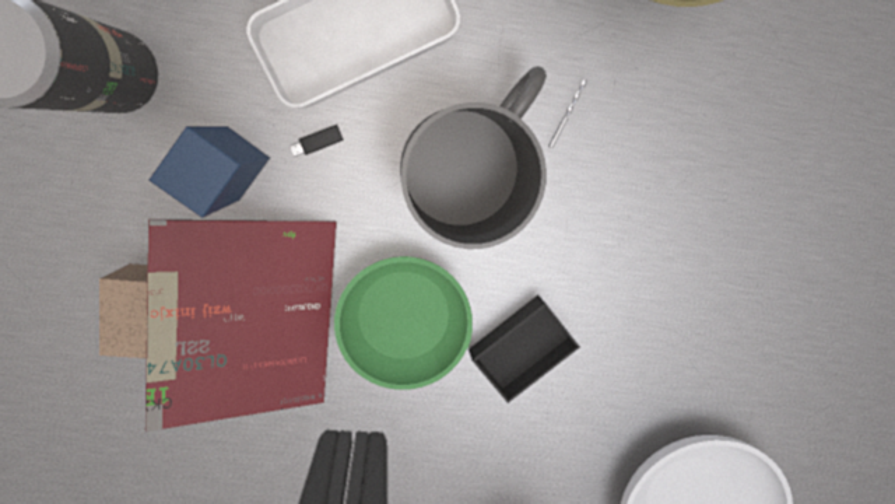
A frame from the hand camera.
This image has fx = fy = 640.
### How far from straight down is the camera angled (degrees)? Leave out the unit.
12

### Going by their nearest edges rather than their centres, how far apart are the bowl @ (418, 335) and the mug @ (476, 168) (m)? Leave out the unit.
0.022

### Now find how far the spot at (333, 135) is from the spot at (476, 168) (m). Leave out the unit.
0.100

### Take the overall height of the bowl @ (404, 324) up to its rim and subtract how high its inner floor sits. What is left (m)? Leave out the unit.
0.021

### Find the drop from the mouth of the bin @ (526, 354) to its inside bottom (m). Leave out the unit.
0.022

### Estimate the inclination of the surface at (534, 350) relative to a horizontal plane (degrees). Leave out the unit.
1

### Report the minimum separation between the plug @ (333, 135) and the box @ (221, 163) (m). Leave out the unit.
0.015

